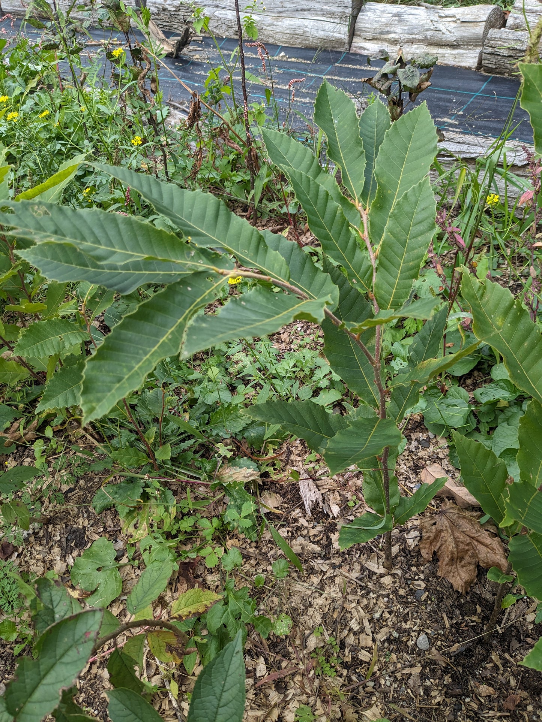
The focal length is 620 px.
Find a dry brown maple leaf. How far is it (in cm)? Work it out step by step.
Position in the image: (460, 545)
Edge pixels: (423, 516), (505, 573)
Apparent size = √((505 − 423)² + (573 − 516)²) = 100 px
Physical size ≈ 12.1 cm
Depth = focal length × physical size / apparent size = 620 × 12.1 / 100 = 75.0 cm
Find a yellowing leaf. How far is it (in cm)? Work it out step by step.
Position in the image: (194, 603)
Edge pixels: (171, 611), (219, 594)
Apparent size = √((219 − 171)² + (611 − 594)²) = 51 px
Physical size ≈ 5.8 cm
Depth = focal length × physical size / apparent size = 620 × 5.8 / 51 = 70.5 cm
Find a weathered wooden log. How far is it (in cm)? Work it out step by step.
Position in the image: (503, 51)
Edge pixels: (486, 72), (520, 30)
Apparent size = √((520 − 486)² + (72 − 30)²) = 54 px
Physical size ≈ 17.6 cm
Depth = focal length × physical size / apparent size = 620 × 17.6 / 54 = 202.1 cm
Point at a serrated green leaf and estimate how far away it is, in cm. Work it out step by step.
Position in the image: (206, 221)
Edge pixels: (96, 164), (288, 272)
Apparent size = √((288 − 96)² + (272 − 164)²) = 220 px
Physical size ≈ 17.5 cm
Depth = focal length × physical size / apparent size = 620 × 17.5 / 220 = 49.3 cm
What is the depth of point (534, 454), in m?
0.598
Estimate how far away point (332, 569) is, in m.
0.799
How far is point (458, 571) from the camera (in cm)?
74.3
